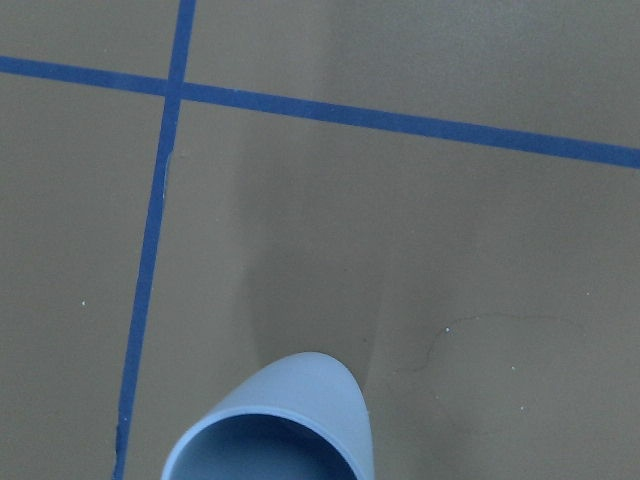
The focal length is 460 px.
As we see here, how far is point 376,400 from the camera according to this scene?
10.51 inches

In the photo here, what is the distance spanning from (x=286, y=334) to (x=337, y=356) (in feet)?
0.106

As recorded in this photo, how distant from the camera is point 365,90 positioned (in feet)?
0.839

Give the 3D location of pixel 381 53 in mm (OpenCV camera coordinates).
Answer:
(34, -102, 253)

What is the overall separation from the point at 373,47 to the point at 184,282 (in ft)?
0.572

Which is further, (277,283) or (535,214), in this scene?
(277,283)

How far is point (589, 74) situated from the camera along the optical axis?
238mm

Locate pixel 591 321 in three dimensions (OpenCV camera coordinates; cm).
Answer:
(14.5, 4.5, 24.6)

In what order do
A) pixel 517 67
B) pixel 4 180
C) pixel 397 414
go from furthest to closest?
1. pixel 4 180
2. pixel 397 414
3. pixel 517 67

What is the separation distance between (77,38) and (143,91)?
5.4 cm

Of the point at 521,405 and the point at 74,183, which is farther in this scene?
the point at 74,183

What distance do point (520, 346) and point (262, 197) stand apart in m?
0.166

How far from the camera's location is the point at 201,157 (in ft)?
0.894

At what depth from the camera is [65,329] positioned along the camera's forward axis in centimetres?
29.3

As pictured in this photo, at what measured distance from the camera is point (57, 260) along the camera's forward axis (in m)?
0.291

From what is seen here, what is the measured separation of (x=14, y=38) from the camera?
28.5 cm

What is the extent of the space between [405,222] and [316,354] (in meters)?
0.090

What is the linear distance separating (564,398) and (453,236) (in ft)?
0.351

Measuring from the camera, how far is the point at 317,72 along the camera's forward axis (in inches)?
10.20

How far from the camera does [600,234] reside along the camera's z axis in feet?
0.796

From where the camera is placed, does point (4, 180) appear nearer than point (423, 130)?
No

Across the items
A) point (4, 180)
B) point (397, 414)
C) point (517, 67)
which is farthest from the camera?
point (4, 180)

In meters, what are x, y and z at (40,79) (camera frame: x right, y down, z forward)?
(-0.173, -0.098, 0.284)
